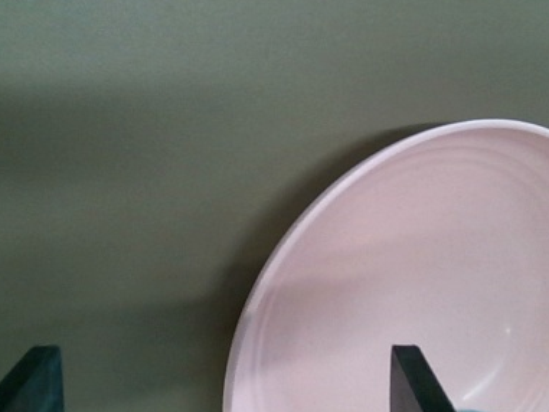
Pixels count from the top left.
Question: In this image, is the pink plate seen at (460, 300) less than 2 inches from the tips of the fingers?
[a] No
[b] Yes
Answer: a

